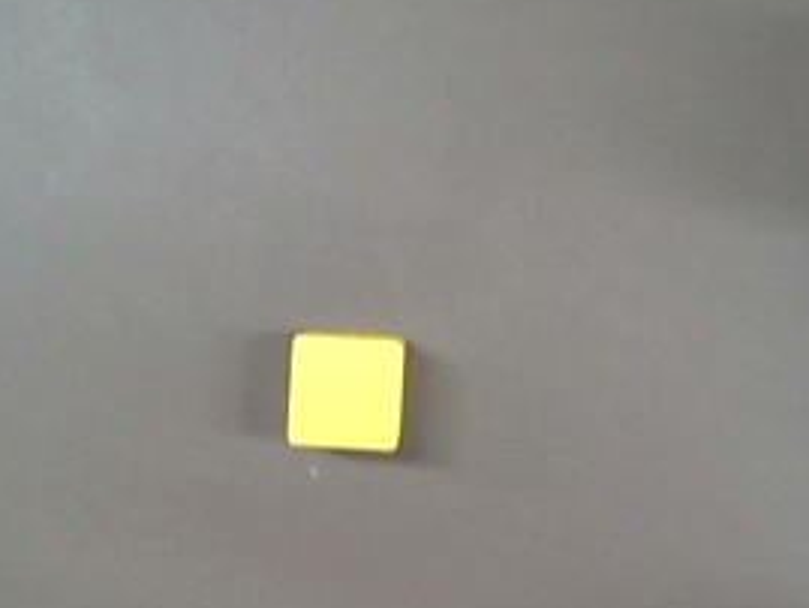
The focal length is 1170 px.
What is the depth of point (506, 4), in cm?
54.9
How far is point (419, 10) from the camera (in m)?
0.550
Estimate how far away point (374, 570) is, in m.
0.574
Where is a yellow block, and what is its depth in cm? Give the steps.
Pixel: (347, 374)
Opposite edges: (342, 451), (349, 336)
Size in the image = √((349 − 342)² + (451 − 336)²) = 115 px
Actual size ≈ 5.1 cm
Depth = focal length × actual size / size in the image = 1170 × 5.1 / 115 = 51.9 cm
